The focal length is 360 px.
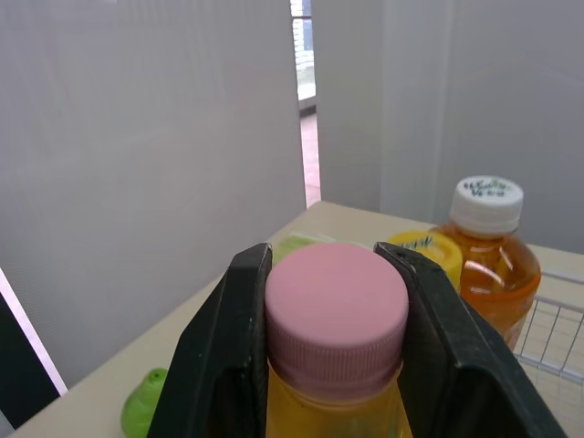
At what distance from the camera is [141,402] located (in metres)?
0.375

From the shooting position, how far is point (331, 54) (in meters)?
0.860

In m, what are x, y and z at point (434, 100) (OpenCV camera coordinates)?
(0.382, -0.319, 0.964)

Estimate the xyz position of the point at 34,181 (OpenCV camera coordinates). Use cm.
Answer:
(-36.6, -5.4, 50.2)

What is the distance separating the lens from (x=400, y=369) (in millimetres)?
77

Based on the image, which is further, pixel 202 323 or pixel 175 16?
pixel 175 16

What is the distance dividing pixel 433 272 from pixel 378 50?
814 mm

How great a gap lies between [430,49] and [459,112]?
0.577ft

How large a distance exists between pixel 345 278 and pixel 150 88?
2.062 feet

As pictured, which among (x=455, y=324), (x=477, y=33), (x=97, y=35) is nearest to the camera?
(x=455, y=324)

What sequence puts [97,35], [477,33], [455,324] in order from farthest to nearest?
[477,33], [97,35], [455,324]

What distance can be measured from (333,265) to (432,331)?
1.02 inches

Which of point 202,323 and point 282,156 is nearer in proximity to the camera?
point 202,323

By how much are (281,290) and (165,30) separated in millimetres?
655

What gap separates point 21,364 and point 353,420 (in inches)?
25.19

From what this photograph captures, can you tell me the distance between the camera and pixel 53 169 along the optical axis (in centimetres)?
51.7

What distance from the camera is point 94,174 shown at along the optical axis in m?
0.564

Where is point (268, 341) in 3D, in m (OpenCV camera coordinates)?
(-0.005, 0.026, 0.076)

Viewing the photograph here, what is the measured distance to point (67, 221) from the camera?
54.9cm

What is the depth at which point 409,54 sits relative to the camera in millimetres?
828

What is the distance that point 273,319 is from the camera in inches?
2.83

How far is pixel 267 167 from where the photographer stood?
2.878 feet
